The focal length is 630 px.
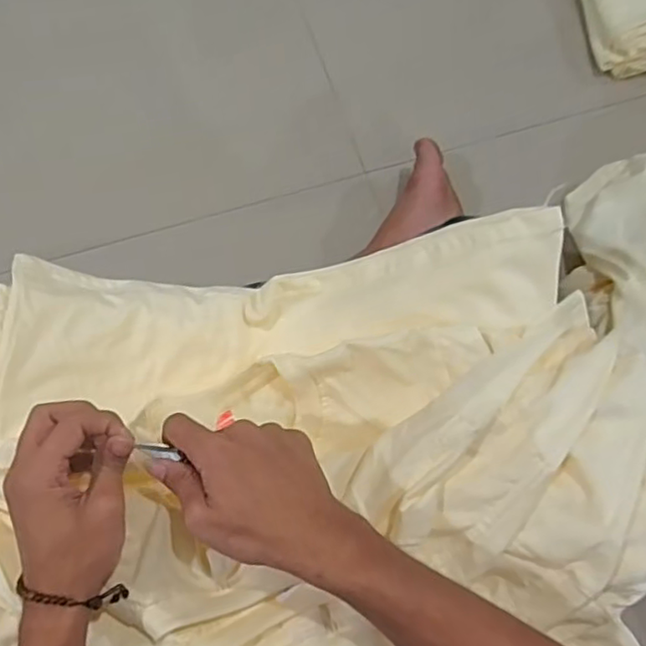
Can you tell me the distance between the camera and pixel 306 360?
0.529 meters

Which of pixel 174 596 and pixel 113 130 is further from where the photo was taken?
pixel 113 130

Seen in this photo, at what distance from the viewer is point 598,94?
808mm

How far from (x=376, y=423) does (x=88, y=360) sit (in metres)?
0.251

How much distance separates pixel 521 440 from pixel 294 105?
525mm

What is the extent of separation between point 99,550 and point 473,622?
0.228m

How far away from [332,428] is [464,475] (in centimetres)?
11.8

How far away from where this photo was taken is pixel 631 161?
2.495 ft

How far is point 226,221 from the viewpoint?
75.8cm

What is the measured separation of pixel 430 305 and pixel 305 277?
11.9 centimetres

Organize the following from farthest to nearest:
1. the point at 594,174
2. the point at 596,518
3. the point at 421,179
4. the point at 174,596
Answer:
the point at 594,174 → the point at 421,179 → the point at 596,518 → the point at 174,596

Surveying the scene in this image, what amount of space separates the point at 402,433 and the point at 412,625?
0.158 meters

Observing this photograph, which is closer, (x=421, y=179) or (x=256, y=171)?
(x=421, y=179)

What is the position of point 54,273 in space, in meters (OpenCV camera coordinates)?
(-0.240, -0.044, 0.535)

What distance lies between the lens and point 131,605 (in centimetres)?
39.5

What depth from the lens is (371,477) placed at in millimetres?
480

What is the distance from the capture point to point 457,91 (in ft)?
2.620

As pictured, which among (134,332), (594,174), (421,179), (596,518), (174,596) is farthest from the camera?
(594,174)

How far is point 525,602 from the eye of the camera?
0.466 metres

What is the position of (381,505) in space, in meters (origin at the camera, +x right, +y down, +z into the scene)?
(0.041, 0.137, 0.468)

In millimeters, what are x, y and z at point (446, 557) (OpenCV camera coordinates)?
(88, 173, 465)

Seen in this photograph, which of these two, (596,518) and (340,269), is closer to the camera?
(596,518)

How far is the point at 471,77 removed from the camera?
0.801m
